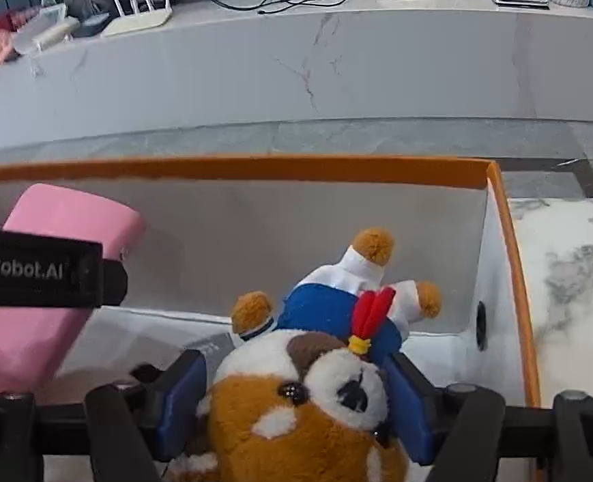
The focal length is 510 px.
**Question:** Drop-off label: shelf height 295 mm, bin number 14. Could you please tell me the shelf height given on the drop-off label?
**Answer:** 295 mm.

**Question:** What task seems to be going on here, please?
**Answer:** Grasping a soft toy with a gripper.

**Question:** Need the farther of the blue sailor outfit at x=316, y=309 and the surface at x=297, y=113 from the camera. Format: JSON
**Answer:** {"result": "surface at x=297, y=113"}

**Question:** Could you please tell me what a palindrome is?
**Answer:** A palindrome is a word or phrase that reads the same forwards and backwards, such as "level".

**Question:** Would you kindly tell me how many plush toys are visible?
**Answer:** There is one plush toy visible.

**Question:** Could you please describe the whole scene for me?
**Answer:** A gripper with blue-padded fingers is positioned around a brown and white plush animal that lies in an open box with orange edges. A pink object and a black part with white lettering are at the left. Behind the box are a grey floor and a pale, veined surface with a few items on it, including some black cables.

